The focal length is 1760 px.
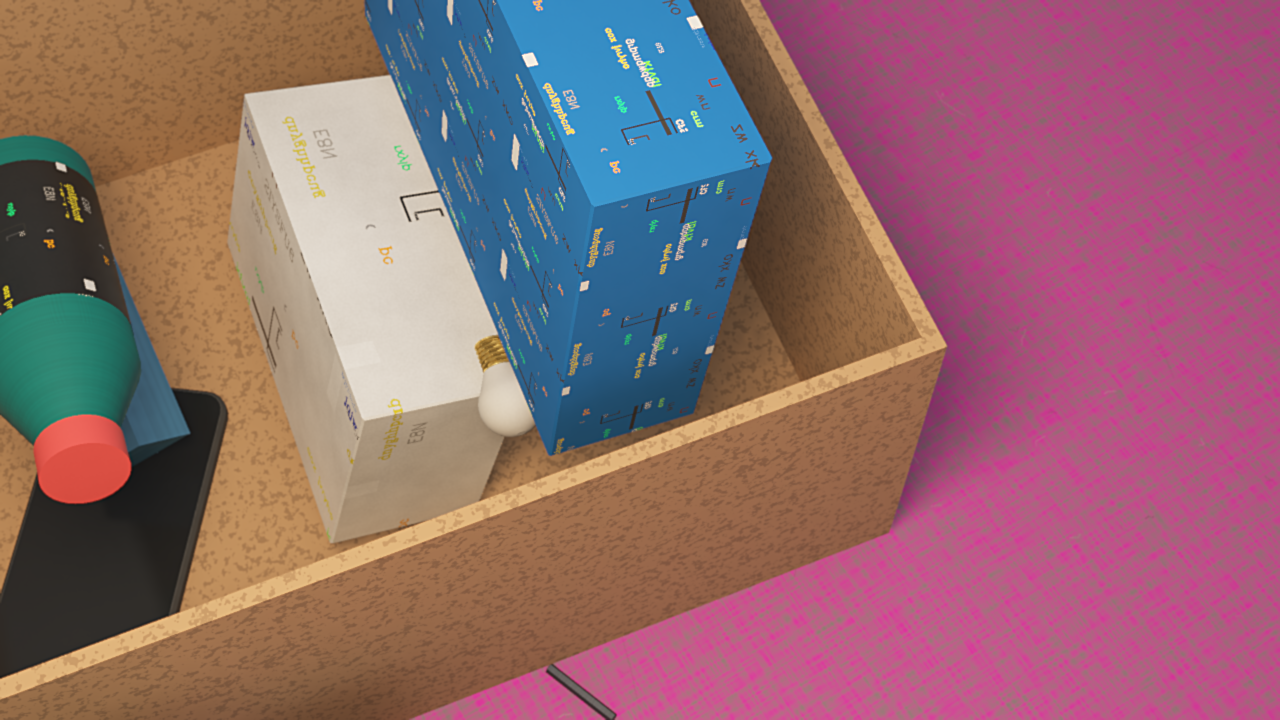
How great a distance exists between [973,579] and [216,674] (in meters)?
0.314

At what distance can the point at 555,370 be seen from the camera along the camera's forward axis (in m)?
0.585

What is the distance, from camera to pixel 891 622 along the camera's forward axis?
2.363 feet

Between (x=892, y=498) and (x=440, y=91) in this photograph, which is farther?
(x=892, y=498)

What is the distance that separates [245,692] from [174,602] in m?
0.121

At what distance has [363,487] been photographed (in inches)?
26.86

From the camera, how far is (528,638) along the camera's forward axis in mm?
676

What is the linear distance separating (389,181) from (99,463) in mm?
169

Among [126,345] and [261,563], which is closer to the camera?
[126,345]

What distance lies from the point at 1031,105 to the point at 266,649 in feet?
1.493

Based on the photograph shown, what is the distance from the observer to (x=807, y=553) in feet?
2.359

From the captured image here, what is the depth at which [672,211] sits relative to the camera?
0.517 m

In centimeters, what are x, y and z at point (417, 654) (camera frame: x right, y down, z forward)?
(-8.2, 10.8, 64.3)

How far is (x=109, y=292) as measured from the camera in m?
0.631

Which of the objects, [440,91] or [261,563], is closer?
[440,91]

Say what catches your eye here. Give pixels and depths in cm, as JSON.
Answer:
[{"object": "bottle", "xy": [62, 322], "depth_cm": 60.5}, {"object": "bulb", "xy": [501, 392], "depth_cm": 63.8}]

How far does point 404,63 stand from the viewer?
0.677 m

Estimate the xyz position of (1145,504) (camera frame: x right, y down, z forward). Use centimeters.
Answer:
(21.4, 6.1, 74.2)
